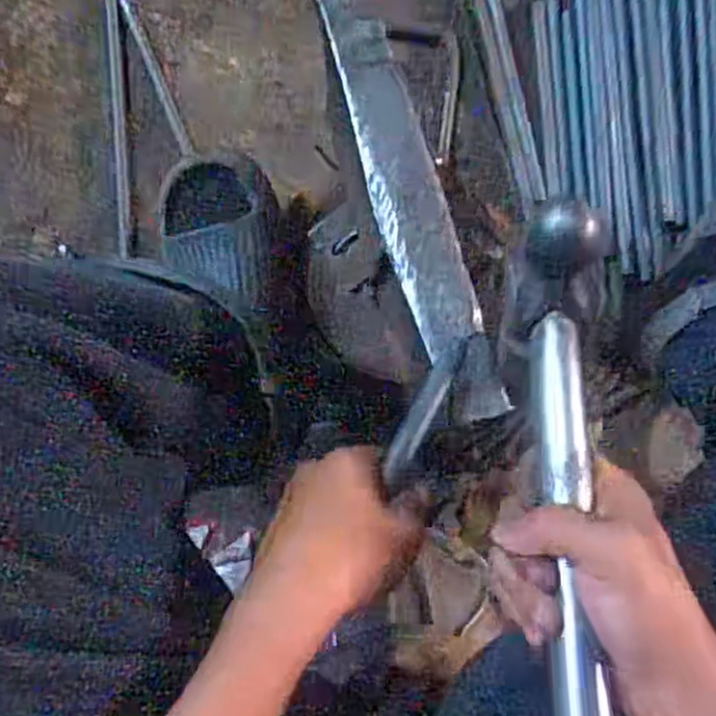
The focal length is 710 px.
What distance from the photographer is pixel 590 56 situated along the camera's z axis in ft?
2.68

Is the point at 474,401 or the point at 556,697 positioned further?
the point at 474,401

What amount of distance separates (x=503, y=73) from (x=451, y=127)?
0.08 m

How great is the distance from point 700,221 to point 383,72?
1.510ft

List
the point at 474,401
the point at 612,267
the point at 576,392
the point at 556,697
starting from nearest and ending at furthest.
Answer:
the point at 556,697 → the point at 576,392 → the point at 474,401 → the point at 612,267

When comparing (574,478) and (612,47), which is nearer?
(574,478)

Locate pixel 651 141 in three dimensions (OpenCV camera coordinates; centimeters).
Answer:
(32.1, -23.4, 79.2)

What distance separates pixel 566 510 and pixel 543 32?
669mm

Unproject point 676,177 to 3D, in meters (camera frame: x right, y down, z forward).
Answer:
(0.345, -0.193, 0.782)

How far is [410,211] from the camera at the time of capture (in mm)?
462

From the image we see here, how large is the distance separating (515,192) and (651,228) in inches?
6.06

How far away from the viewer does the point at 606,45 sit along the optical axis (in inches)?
32.04

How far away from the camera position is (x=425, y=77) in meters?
0.82

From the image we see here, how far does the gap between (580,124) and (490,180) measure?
0.12m

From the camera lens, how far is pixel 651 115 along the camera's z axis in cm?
79.4

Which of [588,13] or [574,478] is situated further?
[588,13]

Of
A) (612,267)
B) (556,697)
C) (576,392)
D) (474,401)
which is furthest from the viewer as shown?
(612,267)

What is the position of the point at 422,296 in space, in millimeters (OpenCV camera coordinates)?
(41, -38, 453)

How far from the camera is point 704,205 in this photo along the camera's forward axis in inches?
30.24

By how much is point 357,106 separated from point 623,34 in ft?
1.60

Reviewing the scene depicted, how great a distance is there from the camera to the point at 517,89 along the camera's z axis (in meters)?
0.82

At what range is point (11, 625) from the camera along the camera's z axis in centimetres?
35.5

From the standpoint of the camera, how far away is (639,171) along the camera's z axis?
794 mm
